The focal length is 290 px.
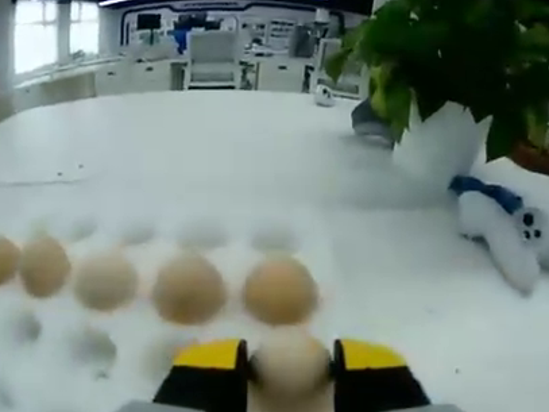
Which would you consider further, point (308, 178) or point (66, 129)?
point (66, 129)

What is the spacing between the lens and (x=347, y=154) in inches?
17.24

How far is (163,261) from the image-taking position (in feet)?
0.513

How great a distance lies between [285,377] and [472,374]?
0.475 ft

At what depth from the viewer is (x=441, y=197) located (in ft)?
1.124

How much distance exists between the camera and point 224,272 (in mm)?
153

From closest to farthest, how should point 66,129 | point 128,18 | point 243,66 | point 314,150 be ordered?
point 314,150 < point 66,129 < point 243,66 < point 128,18

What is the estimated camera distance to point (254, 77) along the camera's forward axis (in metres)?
2.315

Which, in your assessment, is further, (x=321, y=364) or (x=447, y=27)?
(x=447, y=27)

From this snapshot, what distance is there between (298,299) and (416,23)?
30.8 centimetres

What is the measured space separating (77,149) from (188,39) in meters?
2.080

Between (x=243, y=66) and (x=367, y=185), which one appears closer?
(x=367, y=185)

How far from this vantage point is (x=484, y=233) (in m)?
0.244

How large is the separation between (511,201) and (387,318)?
0.871 ft

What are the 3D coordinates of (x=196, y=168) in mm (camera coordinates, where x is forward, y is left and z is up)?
(358, 102, 49)

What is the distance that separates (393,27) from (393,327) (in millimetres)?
309

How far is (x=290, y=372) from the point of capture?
9.3 centimetres

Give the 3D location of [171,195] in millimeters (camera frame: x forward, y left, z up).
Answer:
(299, 113, 12)

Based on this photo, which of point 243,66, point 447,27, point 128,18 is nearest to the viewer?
point 447,27

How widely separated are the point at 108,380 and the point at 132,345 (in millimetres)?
24

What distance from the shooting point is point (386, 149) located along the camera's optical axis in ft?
1.586

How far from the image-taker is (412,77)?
0.266 metres

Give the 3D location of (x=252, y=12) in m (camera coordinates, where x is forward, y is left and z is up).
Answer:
(5.959, 0.617, 4.876)
